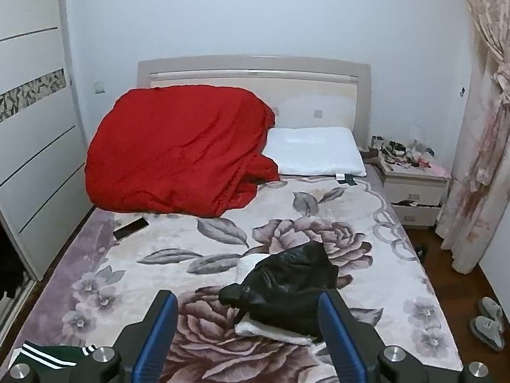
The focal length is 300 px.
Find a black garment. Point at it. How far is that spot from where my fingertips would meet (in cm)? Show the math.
Where the fingertips would meet: pixel (243, 291), depth: about 13.1 cm
Black garment: pixel (285, 287), depth: about 79.1 cm
Ahead = object depth - fingertip depth = 79.1 - 13.1 = 66.0 cm
Right of the fingertips: about 11.3 cm
Down from the fingertips: about 16.4 cm
Straight-line distance = sqrt(ahead^2 + right^2 + down^2) = sqrt(66.0^2 + 11.3^2 + 16.4^2) = 68.9 cm
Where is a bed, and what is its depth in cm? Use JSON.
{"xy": [155, 255], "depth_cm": 109.2}
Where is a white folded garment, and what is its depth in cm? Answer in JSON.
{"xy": [266, 331], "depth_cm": 78.6}
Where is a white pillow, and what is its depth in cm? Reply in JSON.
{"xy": [315, 151], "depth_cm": 156.5}
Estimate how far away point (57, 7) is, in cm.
135.1
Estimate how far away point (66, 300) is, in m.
0.901
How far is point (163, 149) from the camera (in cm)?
131.4
